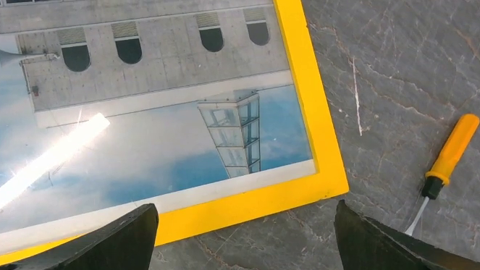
| the yellow-handled screwdriver horizontal side vs hand | right |
| tool tip to the yellow-handled screwdriver along axis | 8.8 centimetres |
